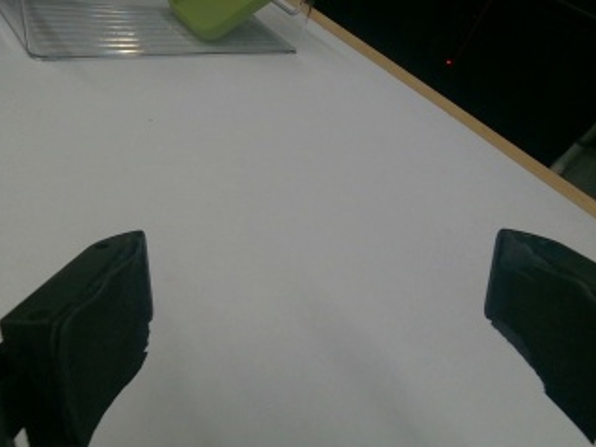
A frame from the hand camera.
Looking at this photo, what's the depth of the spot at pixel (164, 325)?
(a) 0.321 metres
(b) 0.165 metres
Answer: b
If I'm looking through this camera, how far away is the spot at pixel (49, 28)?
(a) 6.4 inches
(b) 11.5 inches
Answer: b
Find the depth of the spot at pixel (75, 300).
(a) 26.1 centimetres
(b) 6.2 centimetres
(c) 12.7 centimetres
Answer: b
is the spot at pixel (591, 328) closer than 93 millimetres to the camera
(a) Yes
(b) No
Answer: a
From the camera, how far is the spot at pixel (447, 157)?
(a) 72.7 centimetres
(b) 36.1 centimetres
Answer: b
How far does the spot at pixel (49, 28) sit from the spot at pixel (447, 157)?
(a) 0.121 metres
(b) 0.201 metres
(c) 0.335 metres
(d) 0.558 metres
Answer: c
